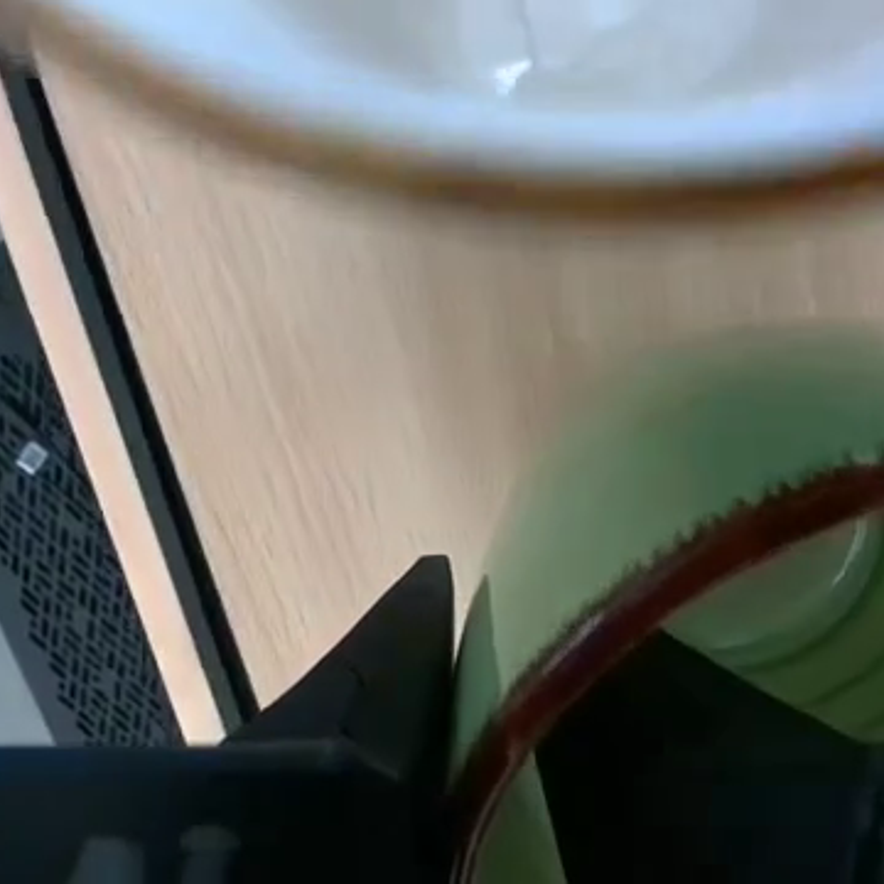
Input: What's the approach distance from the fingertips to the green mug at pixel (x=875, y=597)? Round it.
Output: About 2 centimeters, forward only.
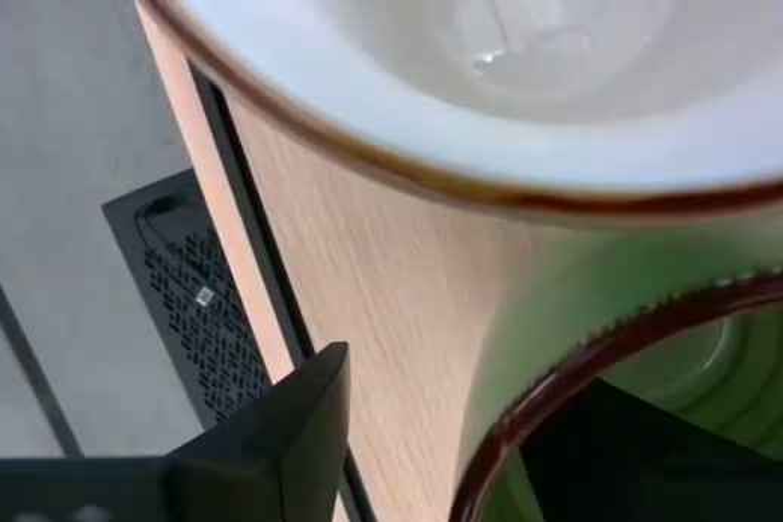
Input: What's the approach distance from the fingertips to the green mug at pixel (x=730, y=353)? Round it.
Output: About 4 centimeters, forward only.
